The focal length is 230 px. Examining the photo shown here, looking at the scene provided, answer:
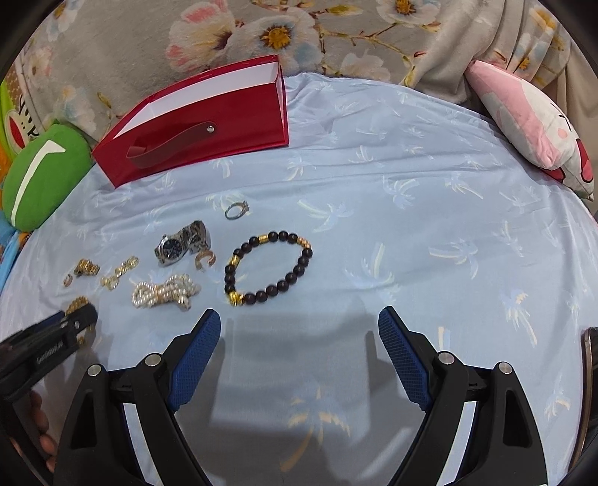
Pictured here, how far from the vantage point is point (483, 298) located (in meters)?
0.132

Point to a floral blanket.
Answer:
[150, 44]

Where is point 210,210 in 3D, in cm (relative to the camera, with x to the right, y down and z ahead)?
(-9.0, -4.1, 21.9)

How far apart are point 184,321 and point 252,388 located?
0.226ft

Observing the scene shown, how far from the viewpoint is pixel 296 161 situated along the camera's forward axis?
26.5 centimetres

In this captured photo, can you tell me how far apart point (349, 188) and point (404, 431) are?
0.686 ft

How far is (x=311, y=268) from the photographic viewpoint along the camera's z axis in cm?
16.6

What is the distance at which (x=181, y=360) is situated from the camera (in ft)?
0.221

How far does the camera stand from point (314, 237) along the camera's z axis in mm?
185

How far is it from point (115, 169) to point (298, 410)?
16.34 inches

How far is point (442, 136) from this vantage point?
315 mm

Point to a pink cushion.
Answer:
[530, 127]

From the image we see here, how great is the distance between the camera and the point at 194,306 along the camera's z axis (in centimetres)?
15.3

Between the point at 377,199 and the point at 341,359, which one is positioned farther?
the point at 377,199

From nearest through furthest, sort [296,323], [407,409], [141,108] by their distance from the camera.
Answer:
1. [407,409]
2. [296,323]
3. [141,108]

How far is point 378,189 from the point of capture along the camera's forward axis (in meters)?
0.218

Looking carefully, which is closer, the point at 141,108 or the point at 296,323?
the point at 296,323

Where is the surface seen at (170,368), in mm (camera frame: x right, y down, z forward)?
(-44, 40, 63)

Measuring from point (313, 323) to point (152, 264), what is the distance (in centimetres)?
15.5

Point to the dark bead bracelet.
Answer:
(267, 265)
